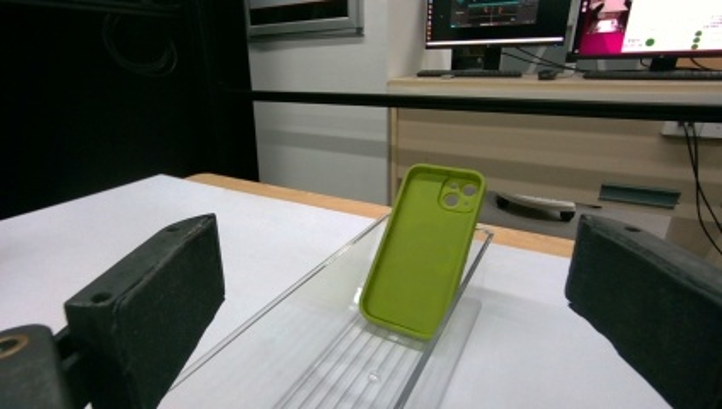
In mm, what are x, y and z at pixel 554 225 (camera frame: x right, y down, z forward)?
(970, 111, 1841)

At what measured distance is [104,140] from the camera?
137.2 cm

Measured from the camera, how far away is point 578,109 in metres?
0.96

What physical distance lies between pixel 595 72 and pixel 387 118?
2.624 ft

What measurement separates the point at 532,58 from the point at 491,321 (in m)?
1.88

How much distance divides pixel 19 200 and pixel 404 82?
1389 mm

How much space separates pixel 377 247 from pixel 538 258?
7.72 inches

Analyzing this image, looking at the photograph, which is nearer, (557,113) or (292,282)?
(292,282)

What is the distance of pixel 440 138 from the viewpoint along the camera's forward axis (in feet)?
4.93

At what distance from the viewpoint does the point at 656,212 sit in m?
1.22

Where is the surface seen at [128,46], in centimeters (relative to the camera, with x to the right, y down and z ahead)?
(-87.8, -59.5, 139.2)

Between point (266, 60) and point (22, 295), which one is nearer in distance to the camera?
point (22, 295)

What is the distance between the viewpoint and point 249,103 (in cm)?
158.8

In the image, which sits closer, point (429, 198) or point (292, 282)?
point (429, 198)

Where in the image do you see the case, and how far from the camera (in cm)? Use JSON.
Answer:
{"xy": [423, 249], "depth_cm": 32.0}

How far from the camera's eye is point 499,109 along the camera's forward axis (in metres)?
1.05

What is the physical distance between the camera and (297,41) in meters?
1.62

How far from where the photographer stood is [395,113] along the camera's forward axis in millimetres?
1556
